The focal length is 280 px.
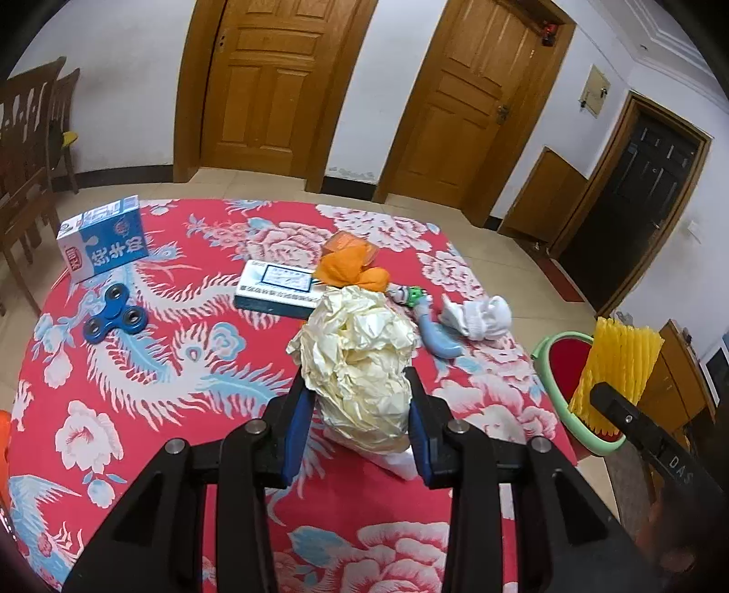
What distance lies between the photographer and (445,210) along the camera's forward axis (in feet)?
6.879

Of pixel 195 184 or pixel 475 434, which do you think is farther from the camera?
pixel 195 184

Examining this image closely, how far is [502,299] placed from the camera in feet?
0.892

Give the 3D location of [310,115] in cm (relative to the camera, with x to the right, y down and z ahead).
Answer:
(-31.4, -115.9, 145.1)

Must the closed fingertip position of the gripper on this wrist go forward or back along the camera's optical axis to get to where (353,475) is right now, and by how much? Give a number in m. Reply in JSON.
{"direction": "forward", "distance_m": 0.039}

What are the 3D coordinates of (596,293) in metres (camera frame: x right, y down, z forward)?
(2.130, -0.079, 1.880)

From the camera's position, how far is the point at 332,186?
167.3 cm

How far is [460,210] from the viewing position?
7.309ft

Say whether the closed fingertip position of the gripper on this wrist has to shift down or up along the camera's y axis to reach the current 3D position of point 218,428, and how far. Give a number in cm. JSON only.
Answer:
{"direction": "down", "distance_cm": 5.4}

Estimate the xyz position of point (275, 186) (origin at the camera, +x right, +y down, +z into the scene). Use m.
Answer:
(-0.537, -0.719, 1.595)

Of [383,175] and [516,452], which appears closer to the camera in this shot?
[516,452]

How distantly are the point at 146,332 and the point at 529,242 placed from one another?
8.967 ft

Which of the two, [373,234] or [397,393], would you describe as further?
[373,234]

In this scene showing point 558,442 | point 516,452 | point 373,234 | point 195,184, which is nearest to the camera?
point 516,452

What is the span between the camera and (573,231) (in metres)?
2.095

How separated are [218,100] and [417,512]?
2.057 meters

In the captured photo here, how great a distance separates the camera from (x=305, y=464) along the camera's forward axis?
0.548ft

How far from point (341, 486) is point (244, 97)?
195.3cm

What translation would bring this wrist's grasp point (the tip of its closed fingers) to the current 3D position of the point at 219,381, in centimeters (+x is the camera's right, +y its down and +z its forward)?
(-10.9, 2.6, 5.9)

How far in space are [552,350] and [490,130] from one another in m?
2.021

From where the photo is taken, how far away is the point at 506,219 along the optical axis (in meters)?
2.062

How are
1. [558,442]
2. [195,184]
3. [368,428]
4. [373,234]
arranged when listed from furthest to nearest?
[195,184]
[373,234]
[558,442]
[368,428]

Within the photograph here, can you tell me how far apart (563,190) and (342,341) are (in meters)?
2.675

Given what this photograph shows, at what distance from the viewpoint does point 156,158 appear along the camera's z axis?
122.6cm

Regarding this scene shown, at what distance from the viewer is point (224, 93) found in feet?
4.102

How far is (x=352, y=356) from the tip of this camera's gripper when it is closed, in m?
0.038

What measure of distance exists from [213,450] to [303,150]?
190.1cm
